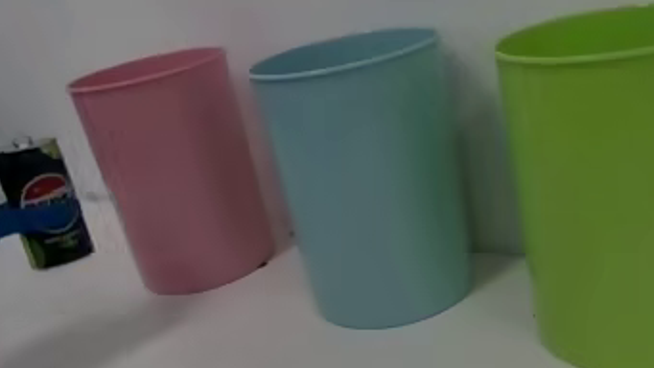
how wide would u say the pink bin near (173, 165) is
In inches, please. 5.8 inches
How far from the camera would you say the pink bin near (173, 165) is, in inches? 28.4 inches
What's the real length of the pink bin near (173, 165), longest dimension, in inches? 10.7 inches
